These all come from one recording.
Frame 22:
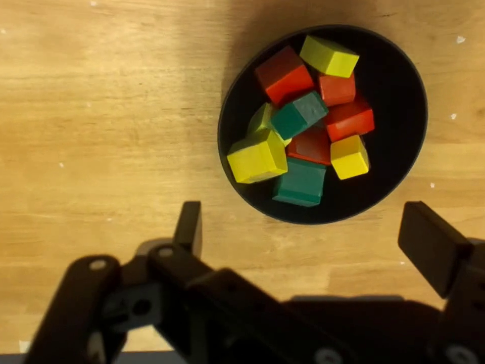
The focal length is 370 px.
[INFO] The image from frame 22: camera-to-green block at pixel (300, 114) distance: 0.305 metres
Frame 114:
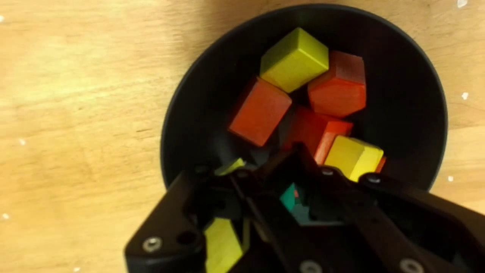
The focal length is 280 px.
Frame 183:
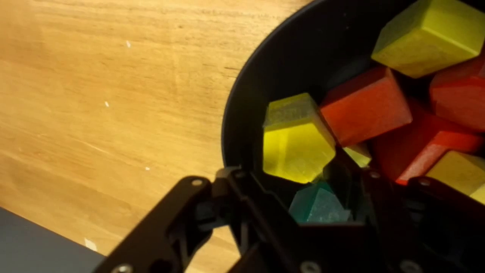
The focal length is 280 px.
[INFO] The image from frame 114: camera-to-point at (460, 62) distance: 0.219 metres
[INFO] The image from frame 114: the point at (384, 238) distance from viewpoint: 0.078 metres
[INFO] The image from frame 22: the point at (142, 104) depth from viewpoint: 0.353 metres
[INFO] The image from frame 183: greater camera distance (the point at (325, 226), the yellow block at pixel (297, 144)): the yellow block at pixel (297, 144)
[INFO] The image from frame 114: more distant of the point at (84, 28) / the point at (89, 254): the point at (89, 254)
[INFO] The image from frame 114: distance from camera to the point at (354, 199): 0.100 metres
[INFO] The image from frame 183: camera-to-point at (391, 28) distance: 0.136 metres
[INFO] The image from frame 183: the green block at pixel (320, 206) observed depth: 0.161 metres
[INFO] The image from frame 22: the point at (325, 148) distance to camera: 0.345 metres
